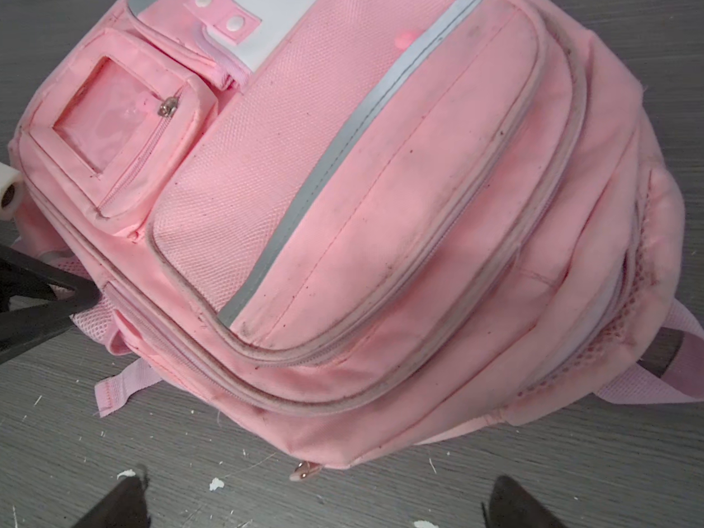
Which of the spot at (202, 263) and the spot at (5, 504) is at the front, depth-wise? spot at (202, 263)
how far away is the spot at (144, 390) from the camera in this shot
Measure in millimeters. Just the number. 274
i need the depth for the spot at (550, 147)
Measure in millimeters. Just the number. 172
For this photo, is the spot at (266, 72) or the spot at (38, 78) closer to the camera? spot at (266, 72)
